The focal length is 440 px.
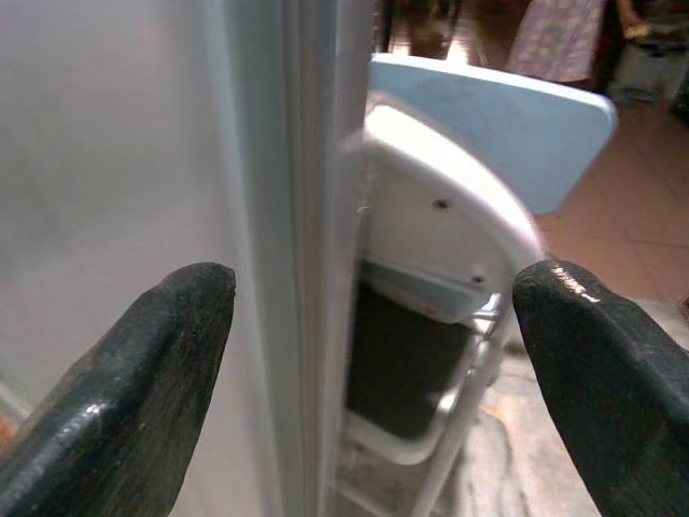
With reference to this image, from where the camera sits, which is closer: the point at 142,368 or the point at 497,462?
the point at 142,368

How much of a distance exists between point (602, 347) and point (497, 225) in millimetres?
204

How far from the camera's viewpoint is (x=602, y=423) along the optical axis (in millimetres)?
69

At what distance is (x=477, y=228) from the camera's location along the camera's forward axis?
0.280 meters

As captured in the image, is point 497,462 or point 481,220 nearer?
point 481,220

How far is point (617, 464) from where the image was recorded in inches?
2.65

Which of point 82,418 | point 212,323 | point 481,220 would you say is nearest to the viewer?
point 82,418

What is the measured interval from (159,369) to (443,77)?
0.588 meters

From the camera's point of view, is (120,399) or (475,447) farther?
(475,447)

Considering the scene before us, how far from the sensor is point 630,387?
6.3cm

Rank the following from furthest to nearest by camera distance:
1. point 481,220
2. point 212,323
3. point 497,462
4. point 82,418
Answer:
1. point 497,462
2. point 481,220
3. point 212,323
4. point 82,418

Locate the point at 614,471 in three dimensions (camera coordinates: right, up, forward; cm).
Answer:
(4.3, -3.4, 6.8)

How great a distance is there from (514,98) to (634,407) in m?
0.566

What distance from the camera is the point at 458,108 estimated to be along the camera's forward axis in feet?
1.946

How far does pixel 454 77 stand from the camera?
566mm

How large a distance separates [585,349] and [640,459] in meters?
0.018

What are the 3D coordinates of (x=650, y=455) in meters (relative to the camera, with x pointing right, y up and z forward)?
(0.044, -0.029, 0.061)

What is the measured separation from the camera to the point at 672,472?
58 mm

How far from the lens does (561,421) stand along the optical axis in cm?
8.2

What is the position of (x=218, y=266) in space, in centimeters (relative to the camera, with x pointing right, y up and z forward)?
(-2.9, -0.3, 10.3)

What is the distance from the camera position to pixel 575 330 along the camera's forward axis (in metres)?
0.077
